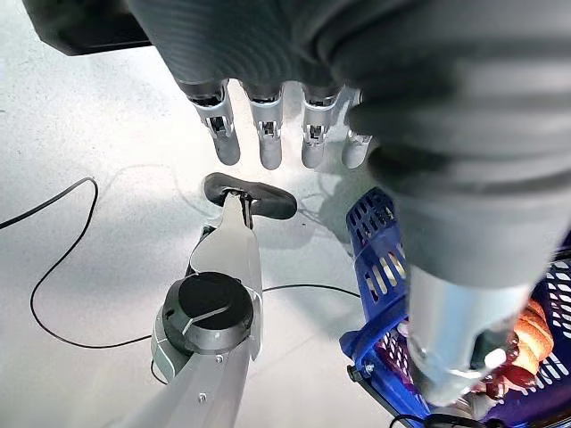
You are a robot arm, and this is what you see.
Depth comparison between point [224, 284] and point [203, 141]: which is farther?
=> Point [203, 141].
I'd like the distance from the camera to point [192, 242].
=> 73.1 cm.
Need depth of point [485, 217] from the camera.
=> 5.9 cm.
